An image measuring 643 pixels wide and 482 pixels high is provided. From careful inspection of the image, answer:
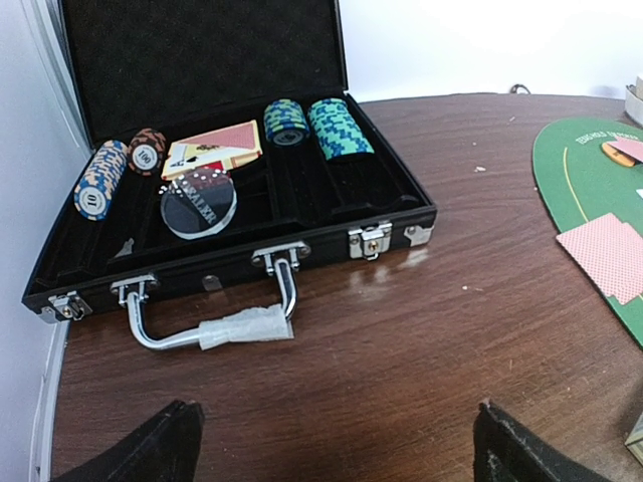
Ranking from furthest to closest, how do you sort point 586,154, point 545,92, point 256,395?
point 545,92 → point 586,154 → point 256,395

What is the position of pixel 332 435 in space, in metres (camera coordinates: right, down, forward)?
(0.001, 0.089, 0.147)

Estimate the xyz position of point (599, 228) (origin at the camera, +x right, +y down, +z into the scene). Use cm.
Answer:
(22.7, -1.9, 22.3)

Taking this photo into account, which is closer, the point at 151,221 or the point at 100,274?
the point at 100,274

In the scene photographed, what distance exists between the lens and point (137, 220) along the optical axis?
255mm

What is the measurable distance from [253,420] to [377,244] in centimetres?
12.0

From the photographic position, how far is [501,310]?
186 mm

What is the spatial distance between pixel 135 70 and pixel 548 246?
1.365 feet

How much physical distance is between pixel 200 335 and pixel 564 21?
0.652 metres

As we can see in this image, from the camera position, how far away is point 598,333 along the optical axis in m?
0.165

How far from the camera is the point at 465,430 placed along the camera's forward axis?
14.2 centimetres

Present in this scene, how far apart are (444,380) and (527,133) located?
12.67 inches

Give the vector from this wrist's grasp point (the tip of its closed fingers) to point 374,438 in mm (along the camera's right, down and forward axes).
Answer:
(20, 37, 51)

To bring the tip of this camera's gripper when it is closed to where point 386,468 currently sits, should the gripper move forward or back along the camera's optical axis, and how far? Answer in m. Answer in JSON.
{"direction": "forward", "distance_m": 0.041}

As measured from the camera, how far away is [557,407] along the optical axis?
5.55 inches

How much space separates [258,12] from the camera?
0.919 feet

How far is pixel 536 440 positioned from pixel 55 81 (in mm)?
462

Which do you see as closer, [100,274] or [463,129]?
[100,274]

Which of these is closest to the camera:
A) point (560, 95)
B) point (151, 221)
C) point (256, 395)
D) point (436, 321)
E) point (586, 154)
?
point (256, 395)

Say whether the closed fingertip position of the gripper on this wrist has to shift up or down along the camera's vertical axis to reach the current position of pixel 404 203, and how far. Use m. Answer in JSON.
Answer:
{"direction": "up", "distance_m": 0.082}

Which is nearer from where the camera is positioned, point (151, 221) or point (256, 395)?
point (256, 395)

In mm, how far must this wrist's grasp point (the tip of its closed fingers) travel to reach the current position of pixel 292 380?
79

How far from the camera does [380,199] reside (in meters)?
0.227

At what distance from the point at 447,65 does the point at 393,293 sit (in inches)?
14.86

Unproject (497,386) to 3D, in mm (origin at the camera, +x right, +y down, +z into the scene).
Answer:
(89, 72, 155)

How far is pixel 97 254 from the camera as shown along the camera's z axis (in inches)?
8.53

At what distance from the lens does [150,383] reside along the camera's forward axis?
0.167 meters
